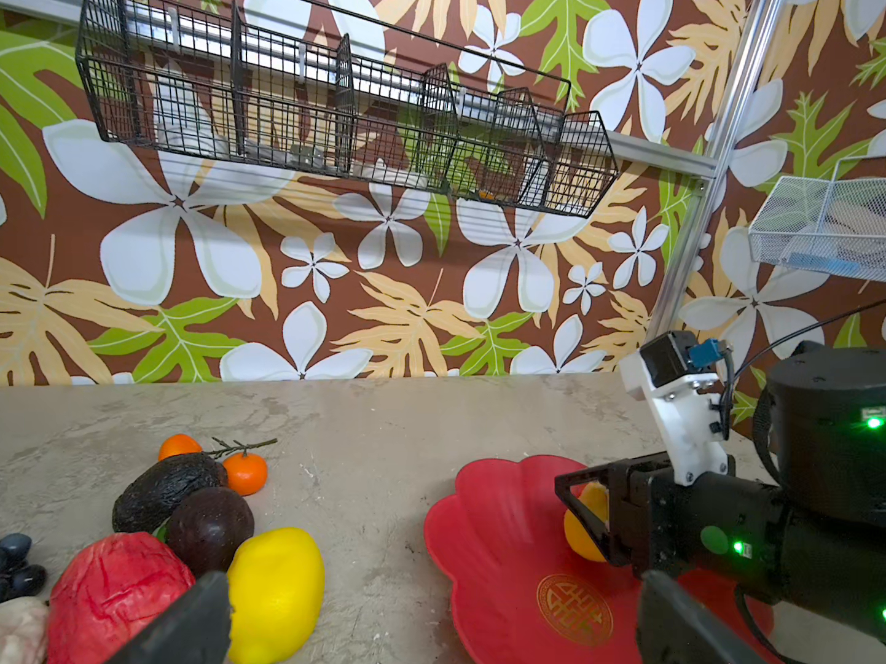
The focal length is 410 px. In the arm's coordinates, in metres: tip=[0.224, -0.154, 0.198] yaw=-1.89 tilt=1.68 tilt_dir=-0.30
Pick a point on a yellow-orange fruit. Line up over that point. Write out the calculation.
Yellow-orange fruit: at (577, 541)
Where the gripper would land: below the image
Offset right in the image ≈ 0.144 m
Offset up in the image ≈ 0.198 m
Image right, in the arm's axes = (cos(yaw), sin(yaw)) = (cos(-1.89), sin(-1.89)) = (-0.314, -0.949)
Image up, in the arm's axes = (-sin(yaw), cos(yaw)) = (0.949, -0.314)
Move = offset right × image right + offset up × image up = 0.144 × (-0.314, -0.949) + 0.198 × (0.949, -0.314) = (0.143, -0.199) m
Goal = tip + move = (0.224, -0.154) + (0.143, -0.199) = (0.367, -0.353) m
Distance to move = √(0.143² + (-0.199)²) = 0.245 m
Lined up before the move (within 0.02 m)? 0.245 ≥ 0.02, so no
